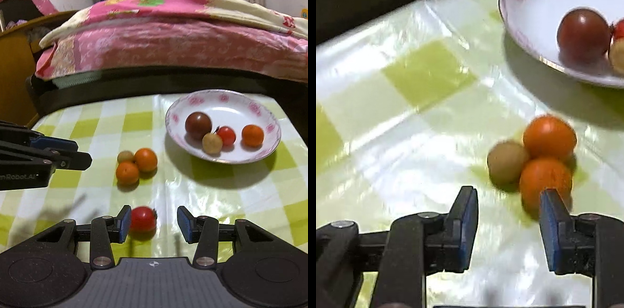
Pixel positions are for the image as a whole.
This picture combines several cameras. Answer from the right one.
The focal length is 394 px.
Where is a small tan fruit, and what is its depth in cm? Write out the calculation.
Location: (507, 163)
Edges: (494, 185), (515, 140)
Span in the image = sqrt((515 - 494)^2 + (185 - 140)^2) = 50 px
Actual span ≈ 3.1 cm
Depth = focal length * actual span / span in the image = 394 * 3.1 / 50 = 24.4 cm
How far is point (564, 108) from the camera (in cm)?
28.7
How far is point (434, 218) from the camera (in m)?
0.110
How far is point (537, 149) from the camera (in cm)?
24.0
